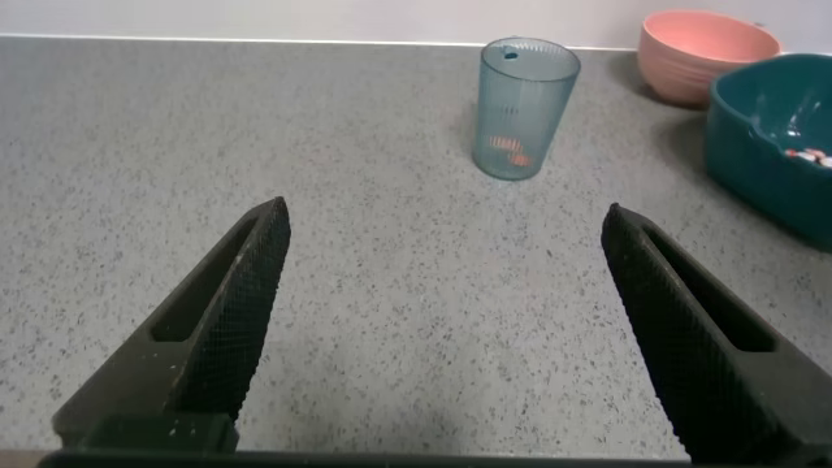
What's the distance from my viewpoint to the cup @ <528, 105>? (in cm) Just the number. 34.7
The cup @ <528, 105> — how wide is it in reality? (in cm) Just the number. 7.2
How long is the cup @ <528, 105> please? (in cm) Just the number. 13.1
